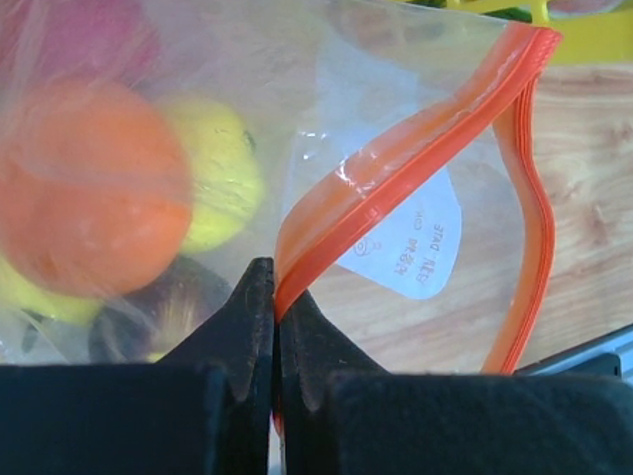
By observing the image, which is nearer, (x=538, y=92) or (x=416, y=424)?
(x=416, y=424)

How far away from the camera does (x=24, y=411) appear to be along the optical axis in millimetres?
32

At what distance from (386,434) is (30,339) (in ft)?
0.92

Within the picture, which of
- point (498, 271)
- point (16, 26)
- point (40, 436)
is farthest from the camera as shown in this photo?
point (498, 271)

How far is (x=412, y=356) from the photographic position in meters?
0.45

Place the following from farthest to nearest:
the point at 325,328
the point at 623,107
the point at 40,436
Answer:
the point at 623,107, the point at 325,328, the point at 40,436

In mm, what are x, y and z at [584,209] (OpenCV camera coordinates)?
(261, -28, 558)

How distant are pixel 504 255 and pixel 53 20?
1.305 ft

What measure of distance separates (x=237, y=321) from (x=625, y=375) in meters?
0.64

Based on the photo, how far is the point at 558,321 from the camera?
548 mm

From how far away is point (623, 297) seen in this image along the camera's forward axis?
60.8 centimetres

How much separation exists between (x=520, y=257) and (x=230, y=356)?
0.47 m

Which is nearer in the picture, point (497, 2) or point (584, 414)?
point (584, 414)

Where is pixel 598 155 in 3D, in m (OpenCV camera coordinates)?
(0.280, -0.083, 0.564)

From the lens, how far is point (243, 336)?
0.311ft

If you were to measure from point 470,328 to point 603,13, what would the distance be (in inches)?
12.10

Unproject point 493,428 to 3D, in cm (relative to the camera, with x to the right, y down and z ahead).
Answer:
(1.0, 1.1, 3.4)

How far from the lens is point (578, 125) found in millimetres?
543

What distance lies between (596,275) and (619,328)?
3.07 inches

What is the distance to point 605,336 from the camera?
1.955ft

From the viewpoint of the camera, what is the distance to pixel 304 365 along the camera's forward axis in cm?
8.4

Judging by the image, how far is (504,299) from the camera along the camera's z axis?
0.50 meters

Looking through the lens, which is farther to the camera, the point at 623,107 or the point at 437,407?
the point at 623,107
